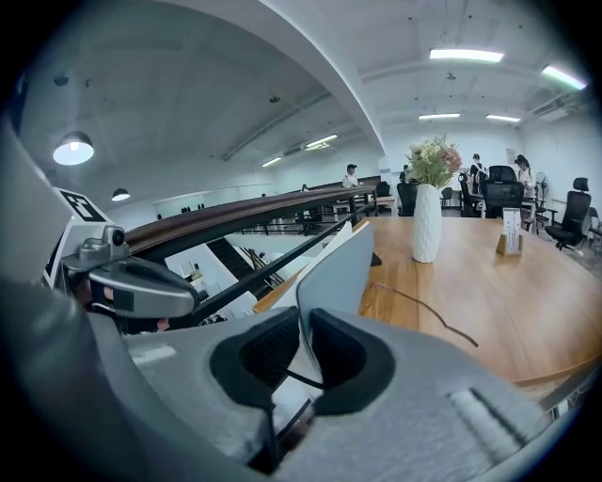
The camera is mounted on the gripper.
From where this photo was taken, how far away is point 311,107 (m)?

Measured from the camera, point 311,107 is 2.913m away.

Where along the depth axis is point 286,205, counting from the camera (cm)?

Relative to the camera, point 286,205 sits at a depth of 50.8cm.

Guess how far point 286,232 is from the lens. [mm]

From the viewpoint of this photo, point 286,232 is 3610mm away.

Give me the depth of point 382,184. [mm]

The depth of point 382,184 is 4429mm.

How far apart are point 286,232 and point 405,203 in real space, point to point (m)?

Going straight from point 286,232 to point 405,203 covers 2.680m.

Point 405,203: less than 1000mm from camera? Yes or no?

no

